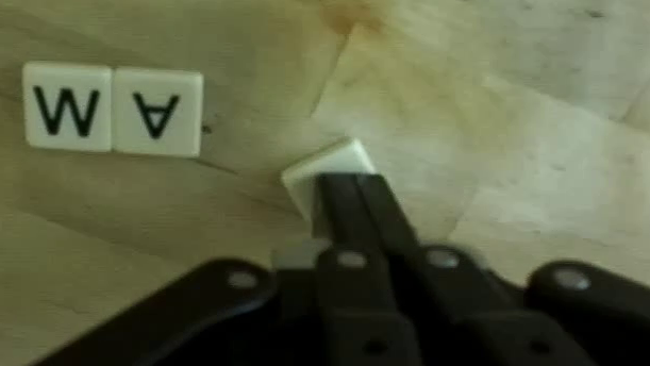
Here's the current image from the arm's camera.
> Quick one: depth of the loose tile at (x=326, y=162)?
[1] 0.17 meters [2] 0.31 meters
1
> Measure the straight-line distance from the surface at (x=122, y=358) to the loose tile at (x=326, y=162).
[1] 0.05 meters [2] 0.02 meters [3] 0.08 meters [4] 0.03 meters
3
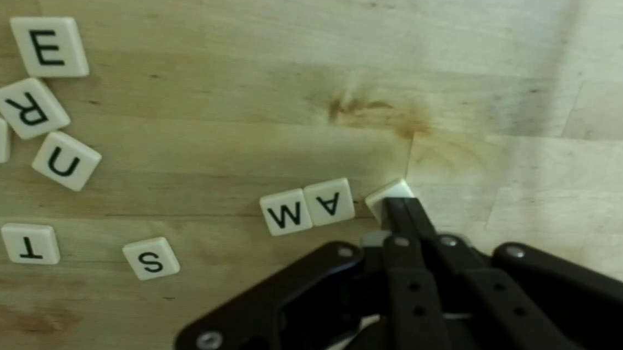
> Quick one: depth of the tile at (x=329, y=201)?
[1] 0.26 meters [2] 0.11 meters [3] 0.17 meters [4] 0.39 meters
3
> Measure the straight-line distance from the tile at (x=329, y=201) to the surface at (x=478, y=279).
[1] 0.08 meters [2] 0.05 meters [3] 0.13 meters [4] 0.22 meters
1
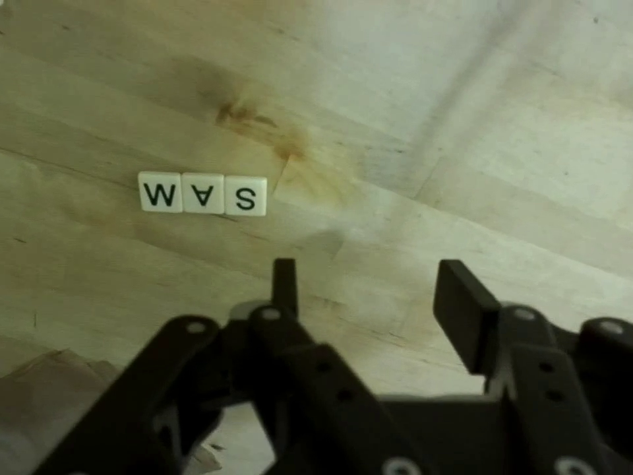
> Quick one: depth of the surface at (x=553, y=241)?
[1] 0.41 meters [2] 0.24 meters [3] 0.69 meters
2
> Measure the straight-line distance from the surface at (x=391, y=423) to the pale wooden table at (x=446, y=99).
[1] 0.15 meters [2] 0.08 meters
1
